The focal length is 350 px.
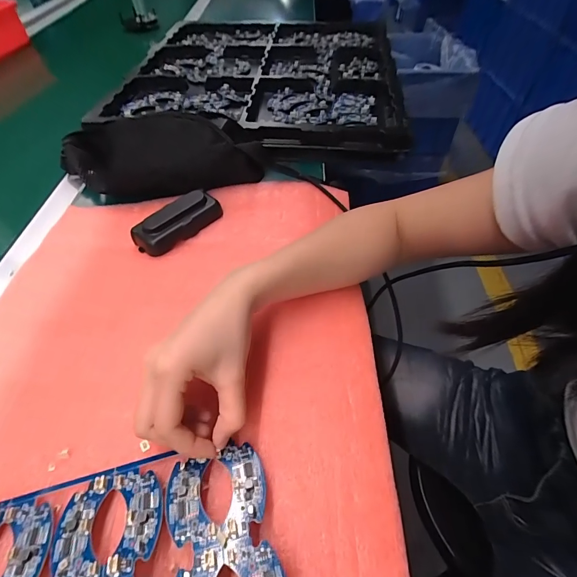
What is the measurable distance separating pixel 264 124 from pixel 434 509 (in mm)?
672

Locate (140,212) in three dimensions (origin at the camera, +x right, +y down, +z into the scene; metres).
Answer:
(-0.193, -0.099, 0.451)

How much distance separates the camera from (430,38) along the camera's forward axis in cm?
170.2

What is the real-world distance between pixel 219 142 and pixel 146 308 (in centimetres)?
23.4

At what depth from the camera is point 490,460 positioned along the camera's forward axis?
0.426 m

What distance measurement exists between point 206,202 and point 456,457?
0.480 m

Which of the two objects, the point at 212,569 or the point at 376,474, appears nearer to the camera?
the point at 212,569

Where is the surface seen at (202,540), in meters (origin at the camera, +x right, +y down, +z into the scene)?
(-0.054, 0.159, 0.218)

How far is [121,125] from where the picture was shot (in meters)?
0.446

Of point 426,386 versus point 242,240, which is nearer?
point 242,240

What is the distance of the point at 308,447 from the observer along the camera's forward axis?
272mm

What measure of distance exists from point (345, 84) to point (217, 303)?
0.585 meters

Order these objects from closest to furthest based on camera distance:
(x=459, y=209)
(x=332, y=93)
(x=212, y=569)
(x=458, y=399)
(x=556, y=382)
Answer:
(x=212, y=569), (x=459, y=209), (x=556, y=382), (x=458, y=399), (x=332, y=93)

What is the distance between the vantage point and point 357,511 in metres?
0.244

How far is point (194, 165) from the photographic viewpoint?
449 mm

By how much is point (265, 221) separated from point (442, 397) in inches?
13.73

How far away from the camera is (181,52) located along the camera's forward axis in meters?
0.780

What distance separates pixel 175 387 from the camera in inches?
9.06

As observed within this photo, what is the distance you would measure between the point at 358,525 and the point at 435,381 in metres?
0.313

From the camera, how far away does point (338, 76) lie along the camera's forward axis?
699mm

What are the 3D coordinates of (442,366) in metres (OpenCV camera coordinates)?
(0.239, 0.121, 0.538)

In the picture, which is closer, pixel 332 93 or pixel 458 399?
pixel 458 399

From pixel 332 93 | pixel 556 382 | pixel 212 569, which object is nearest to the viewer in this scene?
pixel 212 569
